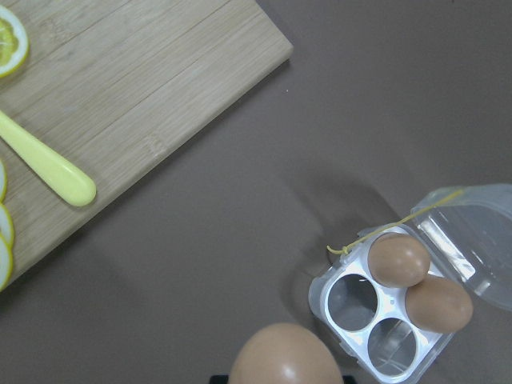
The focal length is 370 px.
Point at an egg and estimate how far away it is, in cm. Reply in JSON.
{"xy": [283, 354], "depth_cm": 13.8}
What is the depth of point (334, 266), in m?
0.301
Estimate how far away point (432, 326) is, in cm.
28.0
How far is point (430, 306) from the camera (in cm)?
27.7
